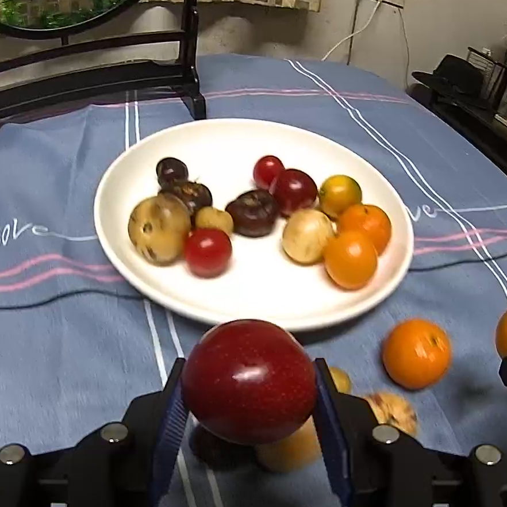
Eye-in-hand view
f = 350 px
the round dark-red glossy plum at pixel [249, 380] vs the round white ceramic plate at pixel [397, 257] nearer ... round dark-red glossy plum
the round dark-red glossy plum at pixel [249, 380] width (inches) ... 1.5
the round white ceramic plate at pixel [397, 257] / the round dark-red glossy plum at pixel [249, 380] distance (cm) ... 19.8
